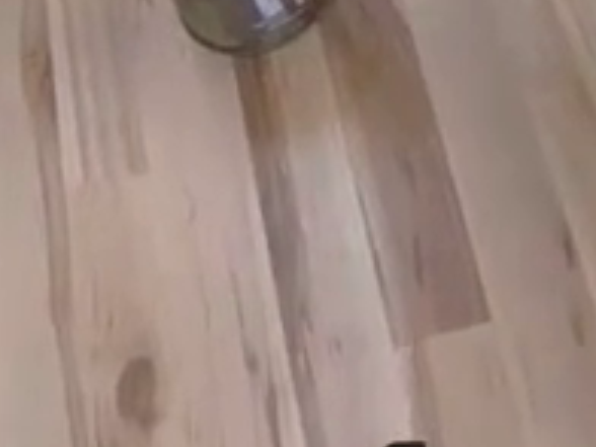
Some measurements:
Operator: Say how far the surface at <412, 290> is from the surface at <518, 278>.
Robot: 4.7 centimetres
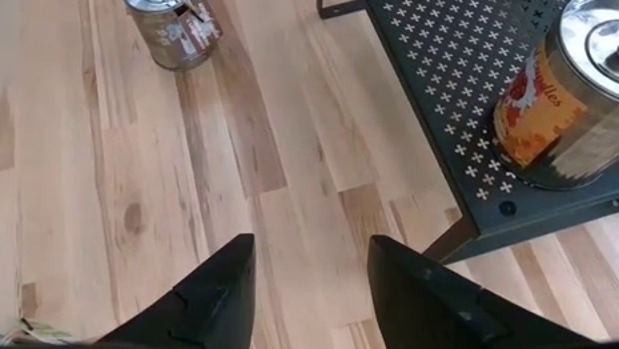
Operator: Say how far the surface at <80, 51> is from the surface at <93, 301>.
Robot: 29.6 centimetres
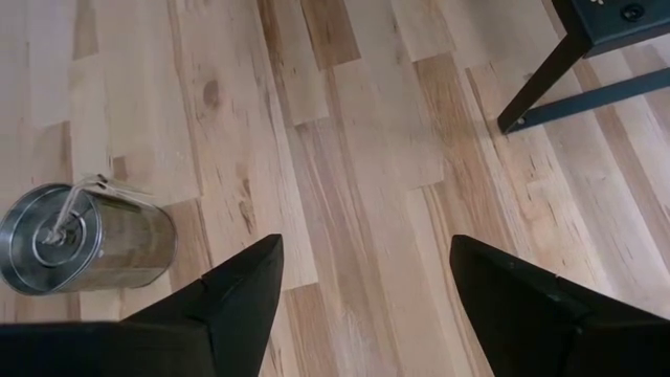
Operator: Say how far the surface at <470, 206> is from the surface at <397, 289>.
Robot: 9.4 centimetres
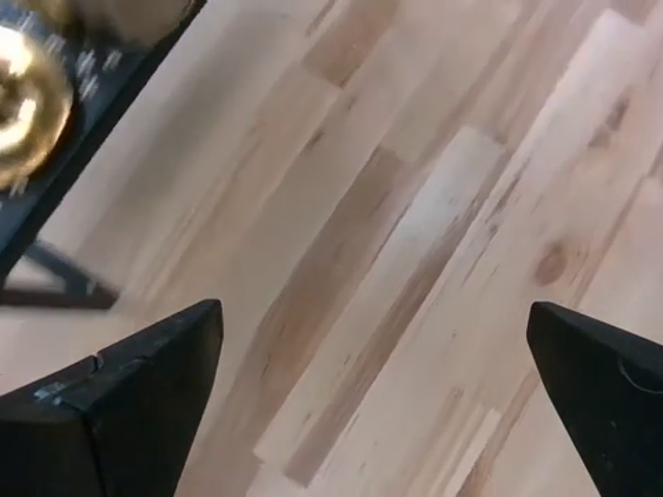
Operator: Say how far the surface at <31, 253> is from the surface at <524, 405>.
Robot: 36.1 centimetres
